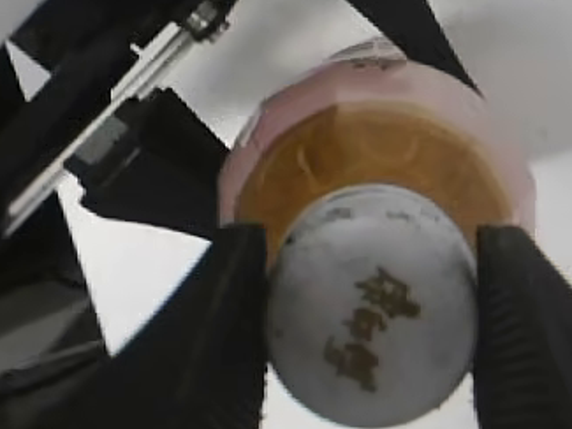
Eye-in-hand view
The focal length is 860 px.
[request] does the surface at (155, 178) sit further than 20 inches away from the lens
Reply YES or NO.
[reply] NO
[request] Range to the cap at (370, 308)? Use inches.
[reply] ~4.0 inches
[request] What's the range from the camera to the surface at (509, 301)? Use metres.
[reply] ~0.096 metres
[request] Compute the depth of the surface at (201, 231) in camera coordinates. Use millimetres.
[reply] ~212 millimetres
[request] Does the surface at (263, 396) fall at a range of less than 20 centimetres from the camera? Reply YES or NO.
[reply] YES
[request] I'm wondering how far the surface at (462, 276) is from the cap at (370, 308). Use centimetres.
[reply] ~1.2 centimetres
